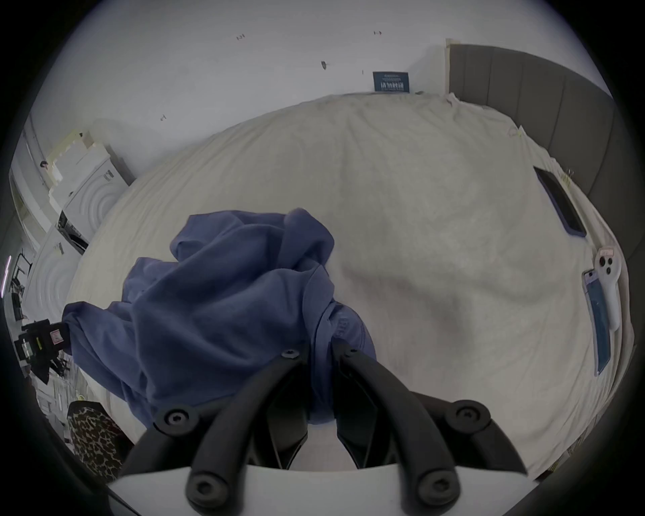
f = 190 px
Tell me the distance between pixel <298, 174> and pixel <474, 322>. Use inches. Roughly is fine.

11

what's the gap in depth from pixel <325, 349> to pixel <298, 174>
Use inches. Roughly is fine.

7

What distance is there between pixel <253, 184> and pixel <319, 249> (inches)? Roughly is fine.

8

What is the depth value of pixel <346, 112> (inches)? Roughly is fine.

17

